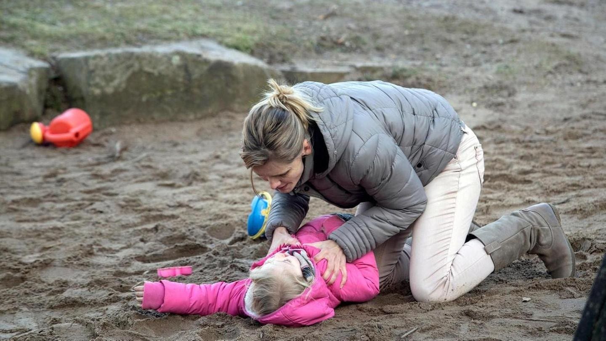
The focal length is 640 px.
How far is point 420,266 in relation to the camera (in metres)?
3.11

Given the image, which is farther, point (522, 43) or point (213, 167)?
point (522, 43)

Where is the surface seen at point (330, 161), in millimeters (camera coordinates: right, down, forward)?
(120, -39, 2762)

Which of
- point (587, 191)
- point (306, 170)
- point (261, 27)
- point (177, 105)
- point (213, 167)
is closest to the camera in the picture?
point (306, 170)

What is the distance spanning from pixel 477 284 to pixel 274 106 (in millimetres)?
1362

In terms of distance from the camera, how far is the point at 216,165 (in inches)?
225

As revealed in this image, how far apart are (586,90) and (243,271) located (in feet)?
15.7

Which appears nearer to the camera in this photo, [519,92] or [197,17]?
[519,92]

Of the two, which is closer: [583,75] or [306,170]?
[306,170]

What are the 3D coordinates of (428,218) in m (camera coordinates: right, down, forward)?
(0.61, 0.24, 3.11)

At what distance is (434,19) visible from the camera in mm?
9180

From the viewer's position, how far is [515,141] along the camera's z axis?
5531 mm

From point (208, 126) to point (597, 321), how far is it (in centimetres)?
525

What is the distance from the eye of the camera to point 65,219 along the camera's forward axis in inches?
181

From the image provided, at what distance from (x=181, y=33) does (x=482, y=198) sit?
446cm

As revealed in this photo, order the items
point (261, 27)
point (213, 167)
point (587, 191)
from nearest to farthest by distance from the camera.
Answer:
point (587, 191) → point (213, 167) → point (261, 27)

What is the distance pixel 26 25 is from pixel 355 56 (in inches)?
155

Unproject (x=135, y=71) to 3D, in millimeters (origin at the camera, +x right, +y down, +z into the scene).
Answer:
(-1749, -1032, 6652)

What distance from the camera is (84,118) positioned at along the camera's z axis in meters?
6.35

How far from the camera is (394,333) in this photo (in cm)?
271

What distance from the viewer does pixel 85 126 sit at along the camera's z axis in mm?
6301

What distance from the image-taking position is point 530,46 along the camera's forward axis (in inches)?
318

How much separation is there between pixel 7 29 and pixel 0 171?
2.48 meters
